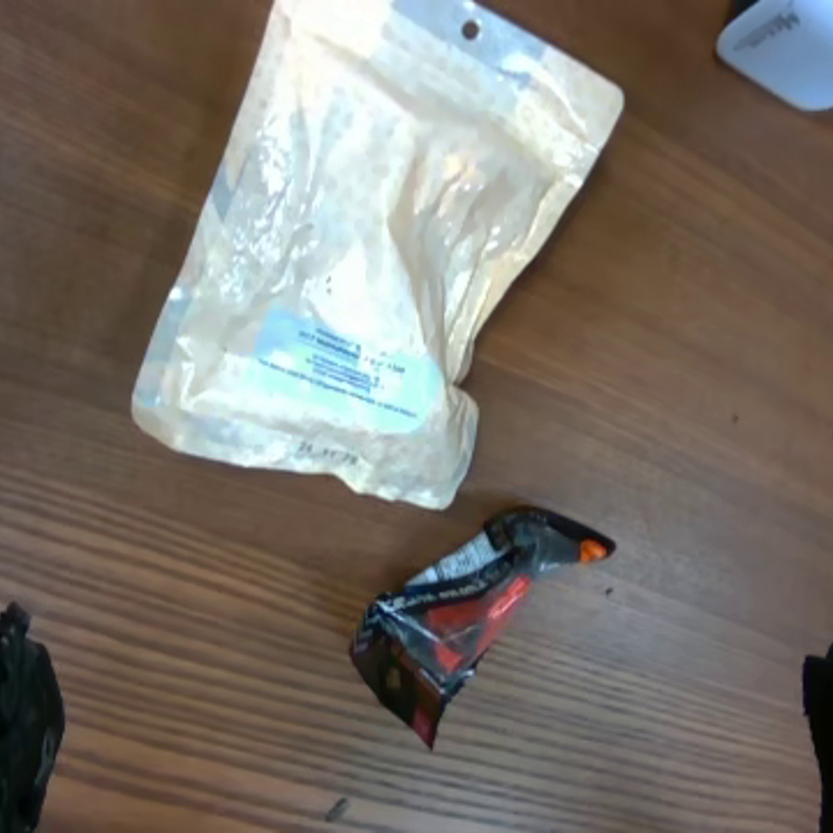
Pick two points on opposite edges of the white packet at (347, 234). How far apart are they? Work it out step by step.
Real span ≈ 13.4 cm
Endpoints: (212, 185), (503, 292)
Span in the image = sqrt((503 - 212)^2 + (292 - 185)^2) = 310 px
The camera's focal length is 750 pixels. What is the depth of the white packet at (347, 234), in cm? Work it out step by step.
Distance from the camera = focal length * real span / span in the image = 750 * 13.4 / 310 = 32.4 cm
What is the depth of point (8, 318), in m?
0.292
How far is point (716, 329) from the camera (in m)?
0.424
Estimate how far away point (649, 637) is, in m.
0.417
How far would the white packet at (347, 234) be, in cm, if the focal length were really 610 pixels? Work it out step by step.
Distance from the camera = focal length * real span / span in the image = 610 * 13.4 / 310 = 26.4 cm
